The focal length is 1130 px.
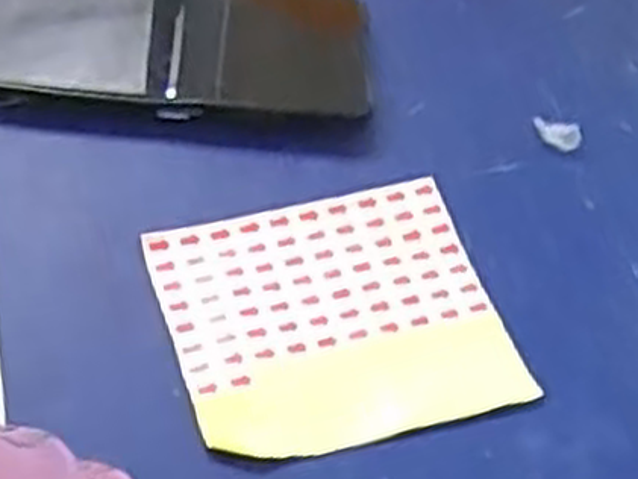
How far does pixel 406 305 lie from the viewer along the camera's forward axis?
0.43 metres

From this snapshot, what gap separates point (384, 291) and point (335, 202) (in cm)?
4.2

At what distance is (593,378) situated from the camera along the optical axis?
427mm

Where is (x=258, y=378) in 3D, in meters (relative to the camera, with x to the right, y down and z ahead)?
(-0.022, 0.049, 0.402)

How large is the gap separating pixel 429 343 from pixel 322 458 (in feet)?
0.21

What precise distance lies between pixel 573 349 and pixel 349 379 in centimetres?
8.8

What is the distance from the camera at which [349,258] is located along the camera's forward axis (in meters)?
0.44

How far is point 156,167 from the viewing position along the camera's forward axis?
0.45 meters

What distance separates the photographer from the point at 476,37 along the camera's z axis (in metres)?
0.51

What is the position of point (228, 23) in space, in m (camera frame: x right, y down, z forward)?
(-0.041, -0.098, 0.508)

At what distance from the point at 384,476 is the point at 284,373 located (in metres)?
0.05

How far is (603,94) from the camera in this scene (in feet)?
1.68

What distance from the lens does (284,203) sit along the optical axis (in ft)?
1.47

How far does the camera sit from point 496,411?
40.9 centimetres

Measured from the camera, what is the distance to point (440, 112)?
0.48 m

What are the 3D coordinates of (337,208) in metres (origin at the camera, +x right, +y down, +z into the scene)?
(0.007, -0.012, 0.448)

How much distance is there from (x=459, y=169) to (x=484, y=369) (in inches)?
3.70

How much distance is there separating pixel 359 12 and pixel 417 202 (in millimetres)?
103
